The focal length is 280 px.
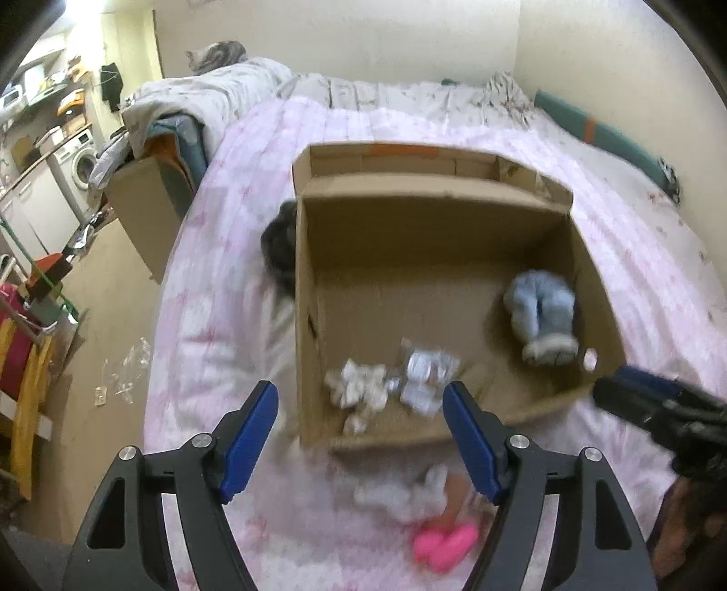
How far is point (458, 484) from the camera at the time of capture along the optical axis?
0.19 metres

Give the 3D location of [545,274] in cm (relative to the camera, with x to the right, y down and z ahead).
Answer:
(20.2, -3.8, 25.8)

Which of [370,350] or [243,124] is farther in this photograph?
[243,124]

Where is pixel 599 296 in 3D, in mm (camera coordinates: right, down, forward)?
(236, -13, 202)

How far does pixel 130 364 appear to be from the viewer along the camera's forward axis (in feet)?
2.55

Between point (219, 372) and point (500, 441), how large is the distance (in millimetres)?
260

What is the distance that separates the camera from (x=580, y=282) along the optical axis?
228 millimetres

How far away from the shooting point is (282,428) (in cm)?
21.8

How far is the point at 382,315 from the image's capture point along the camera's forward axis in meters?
0.28

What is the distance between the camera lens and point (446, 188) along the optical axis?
229 mm

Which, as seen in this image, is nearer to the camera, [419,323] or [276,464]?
[276,464]

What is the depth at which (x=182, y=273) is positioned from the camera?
33.0 cm

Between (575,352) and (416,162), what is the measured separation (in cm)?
32.1

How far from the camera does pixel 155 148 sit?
30.8 centimetres

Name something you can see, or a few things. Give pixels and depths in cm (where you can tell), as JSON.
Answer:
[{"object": "pink soft toy", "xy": [448, 543], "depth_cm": 14.0}, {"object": "white scrunchie", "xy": [358, 387], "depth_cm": 22.6}, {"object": "fluffy blue plush", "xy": [540, 309], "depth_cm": 25.0}, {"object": "open cardboard box", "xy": [314, 318]}, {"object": "clear plastic packet", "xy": [427, 372]}]

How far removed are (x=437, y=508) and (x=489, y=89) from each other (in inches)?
68.31

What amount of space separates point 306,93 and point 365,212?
2.591 ft

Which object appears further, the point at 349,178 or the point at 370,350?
the point at 349,178
